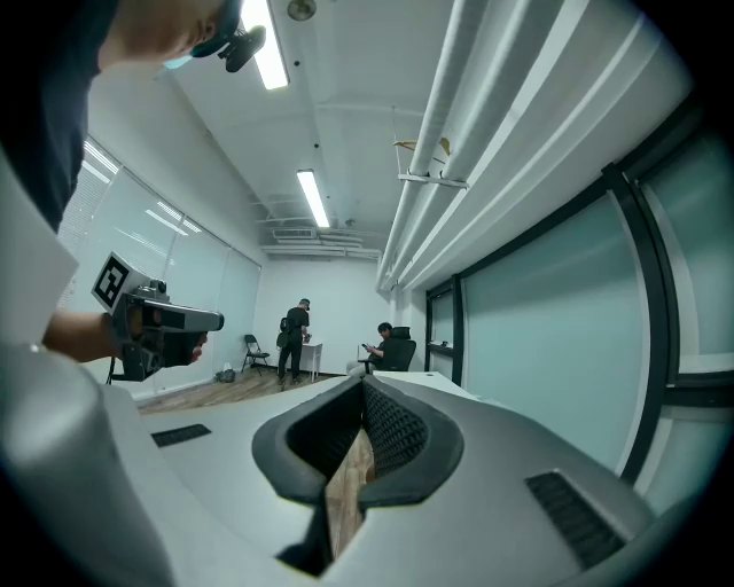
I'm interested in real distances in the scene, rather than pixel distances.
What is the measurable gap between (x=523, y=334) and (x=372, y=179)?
2.68 m

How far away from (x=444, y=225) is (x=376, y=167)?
1.53 meters

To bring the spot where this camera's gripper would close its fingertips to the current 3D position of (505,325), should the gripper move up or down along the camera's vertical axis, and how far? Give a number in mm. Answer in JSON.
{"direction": "down", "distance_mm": 225}

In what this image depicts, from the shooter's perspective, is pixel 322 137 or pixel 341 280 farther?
pixel 341 280

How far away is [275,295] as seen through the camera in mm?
3761

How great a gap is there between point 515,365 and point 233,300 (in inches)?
162.39

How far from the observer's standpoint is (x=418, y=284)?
2478mm

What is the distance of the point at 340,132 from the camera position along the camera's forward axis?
1643 millimetres

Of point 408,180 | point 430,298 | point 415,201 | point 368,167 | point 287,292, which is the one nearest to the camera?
point 408,180

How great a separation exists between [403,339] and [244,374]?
3.16 meters

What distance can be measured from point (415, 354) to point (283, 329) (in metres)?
2.23

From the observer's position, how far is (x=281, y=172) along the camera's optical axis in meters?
2.33

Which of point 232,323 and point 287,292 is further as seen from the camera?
point 287,292

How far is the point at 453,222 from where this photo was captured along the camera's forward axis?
1294 millimetres

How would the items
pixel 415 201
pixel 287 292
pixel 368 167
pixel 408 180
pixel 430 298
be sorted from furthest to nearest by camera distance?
pixel 287 292 → pixel 430 298 → pixel 368 167 → pixel 415 201 → pixel 408 180

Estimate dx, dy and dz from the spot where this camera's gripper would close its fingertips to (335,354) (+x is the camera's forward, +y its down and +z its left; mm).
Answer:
(3530, 1366, 667)

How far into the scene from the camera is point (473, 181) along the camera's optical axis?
0.88 m

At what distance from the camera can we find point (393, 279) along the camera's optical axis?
291.0cm

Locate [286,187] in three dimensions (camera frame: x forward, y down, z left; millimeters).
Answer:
(2675, -1844, 1432)

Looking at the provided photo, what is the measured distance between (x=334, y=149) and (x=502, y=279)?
243.5 cm

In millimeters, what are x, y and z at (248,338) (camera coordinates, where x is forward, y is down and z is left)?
(3178, 1026, 2489)

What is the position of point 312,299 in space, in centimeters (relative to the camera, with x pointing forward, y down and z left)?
(383.8, 21.7, 122.2)

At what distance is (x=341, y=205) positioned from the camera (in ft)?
10.02

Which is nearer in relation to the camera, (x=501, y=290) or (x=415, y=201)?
(x=415, y=201)

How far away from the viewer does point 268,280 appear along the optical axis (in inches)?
150.40

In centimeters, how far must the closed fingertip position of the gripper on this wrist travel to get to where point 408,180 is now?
108.2

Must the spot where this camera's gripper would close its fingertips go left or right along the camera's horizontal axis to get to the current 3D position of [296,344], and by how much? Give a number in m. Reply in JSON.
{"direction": "left", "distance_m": 1.231}
